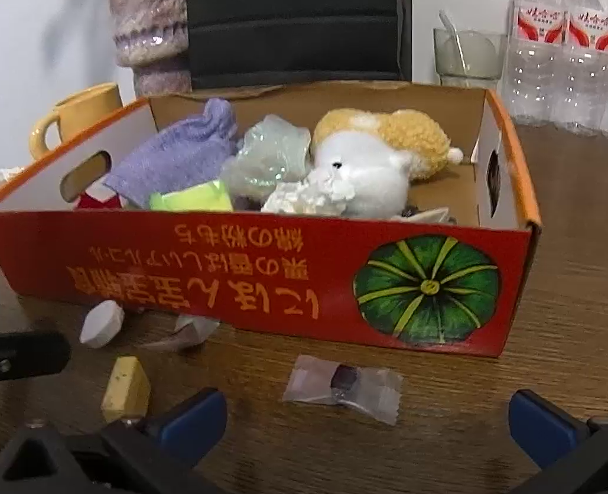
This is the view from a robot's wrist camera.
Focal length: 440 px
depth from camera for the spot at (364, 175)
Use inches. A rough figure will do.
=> 10 inches.
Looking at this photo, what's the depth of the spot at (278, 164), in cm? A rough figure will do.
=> 28 centimetres.
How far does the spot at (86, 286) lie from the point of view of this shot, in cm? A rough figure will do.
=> 24 centimetres.
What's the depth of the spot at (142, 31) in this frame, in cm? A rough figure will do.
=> 49 centimetres.
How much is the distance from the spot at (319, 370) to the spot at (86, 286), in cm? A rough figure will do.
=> 15 centimetres.
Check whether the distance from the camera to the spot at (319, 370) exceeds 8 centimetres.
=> Yes.
